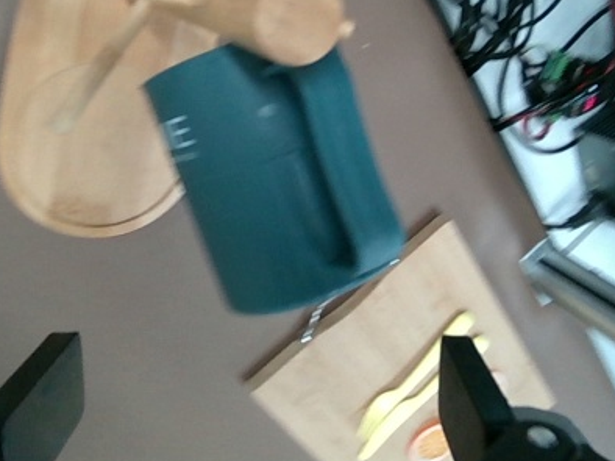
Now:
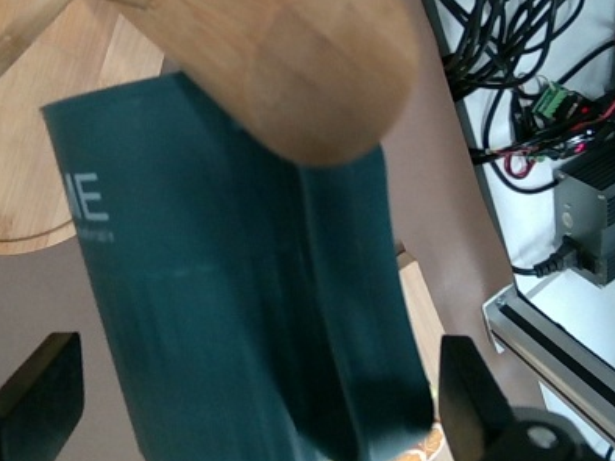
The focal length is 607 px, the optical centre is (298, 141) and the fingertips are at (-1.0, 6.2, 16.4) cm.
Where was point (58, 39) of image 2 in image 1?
[132, 60]
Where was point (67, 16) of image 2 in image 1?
[138, 42]
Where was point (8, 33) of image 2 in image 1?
[107, 49]
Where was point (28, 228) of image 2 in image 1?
[122, 214]
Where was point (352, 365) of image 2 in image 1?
[350, 202]
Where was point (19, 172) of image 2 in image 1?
[111, 169]
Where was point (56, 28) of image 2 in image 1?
[130, 52]
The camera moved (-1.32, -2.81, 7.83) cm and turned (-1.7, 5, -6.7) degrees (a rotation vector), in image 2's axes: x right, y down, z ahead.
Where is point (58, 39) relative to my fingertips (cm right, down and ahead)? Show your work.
In image 1: (132, 60)
Lens distortion: small
Corrected for the turn = (132, 60) rotated by (1.7, -5, 6.7) degrees = (85, 16)
Parallax in x = 85 - 58 = 27 px
Pixels from centre = 85 - 298 = -213 px
Depth = (focal length * move right - pixels from centre * move ahead) / parallax = (607 * (-1.32) - (-213) * 7.83) / 27 = (-801.24 - (-1667.79)) / 27 = 866.55 / 27 = 32.1 cm
Right of the camera = (x - centre x) * depth / focal length = (58 - 298) * 32.1 / 607 = -12.7 cm
Down from the camera = (y - centre y) * depth / focal length = (39 - 141) * 32.1 / 607 = -5.4 cm
From the fingertips = (right, down, depth) - fingertips = (-12.7, -5.4, 32.1) - (-1.0, 6.2, 16.4) = (-11.7, -11.6, 15.7) cm
Would the fingertips close on that exact spot? no
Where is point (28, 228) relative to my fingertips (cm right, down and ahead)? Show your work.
In image 1: (122, 214)
Lens distortion: small
Corrected for the turn = (122, 214) rotated by (1.7, -5, 6.7) degrees = (57, 173)
Parallax in y = 173 - 228 = -55 px
Pixels from centre = 173 - 141 = 32 px
Depth = (focal length * move down - pixels from centre * move ahead) / parallax = (607 * (-2.81) - 32 * 7.83) / (-55) = (-1705.67 - 250.56) / (-55) = -1956.23 / (-55) = 35.6 cm
Right of the camera = (x - centre x) * depth / focal length = (28 - 298) * 35.6 / 607 = -15.8 cm
Down from the camera = (y - centre y) * depth / focal length = (228 - 141) * 35.6 / 607 = 5.1 cm
From the fingertips = (right, down, depth) - fingertips = (-15.8, 5.1, 35.6) - (-1.0, 6.2, 16.4) = (-14.8, -1.1, 19.2) cm
Would the fingertips close on that exact spot? no
